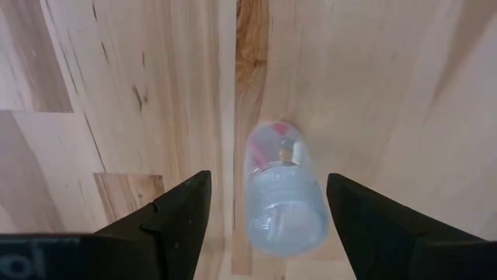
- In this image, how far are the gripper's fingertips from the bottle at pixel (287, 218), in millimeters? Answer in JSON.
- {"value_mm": 15}
